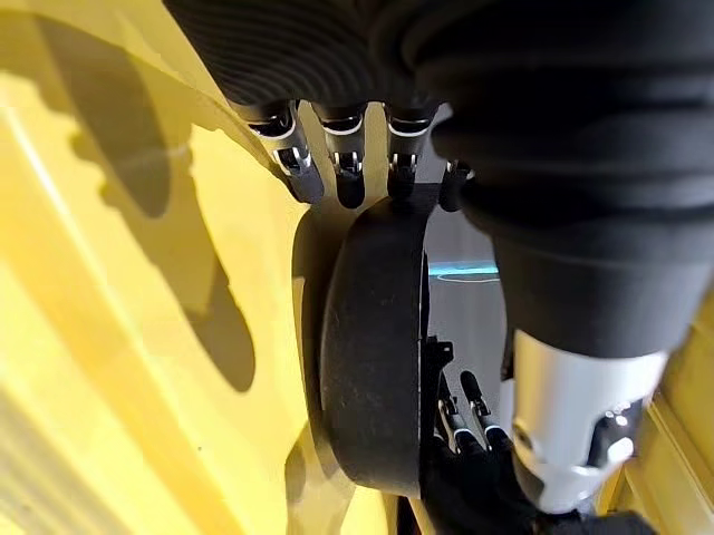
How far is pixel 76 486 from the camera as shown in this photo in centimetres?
6.8

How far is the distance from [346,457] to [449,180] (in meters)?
0.148

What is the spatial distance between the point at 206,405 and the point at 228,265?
44 mm

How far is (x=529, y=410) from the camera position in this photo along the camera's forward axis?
0.257 ft

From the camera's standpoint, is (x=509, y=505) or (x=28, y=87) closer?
(x=28, y=87)

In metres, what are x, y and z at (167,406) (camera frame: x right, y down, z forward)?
(-0.051, 0.031, 0.090)

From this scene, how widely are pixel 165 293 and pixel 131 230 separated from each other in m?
0.018

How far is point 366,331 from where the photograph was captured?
0.551 feet

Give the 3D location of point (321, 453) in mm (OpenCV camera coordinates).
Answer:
(-25, 95, 200)

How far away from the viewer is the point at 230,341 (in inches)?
4.57

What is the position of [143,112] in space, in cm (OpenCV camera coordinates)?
(-5.3, -4.2, 8.3)

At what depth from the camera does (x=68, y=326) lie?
0.220ft

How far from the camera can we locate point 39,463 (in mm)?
62

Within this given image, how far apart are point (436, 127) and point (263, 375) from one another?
11.1cm

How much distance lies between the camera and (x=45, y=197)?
2.49 inches

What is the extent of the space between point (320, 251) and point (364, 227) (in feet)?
0.100

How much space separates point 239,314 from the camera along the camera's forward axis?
0.399 ft

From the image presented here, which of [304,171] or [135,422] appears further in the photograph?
[304,171]

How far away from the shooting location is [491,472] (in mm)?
185

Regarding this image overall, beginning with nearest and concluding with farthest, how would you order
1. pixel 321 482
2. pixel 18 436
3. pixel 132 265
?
pixel 18 436
pixel 132 265
pixel 321 482

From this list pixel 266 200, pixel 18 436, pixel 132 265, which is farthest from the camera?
pixel 266 200

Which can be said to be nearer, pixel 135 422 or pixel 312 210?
pixel 135 422
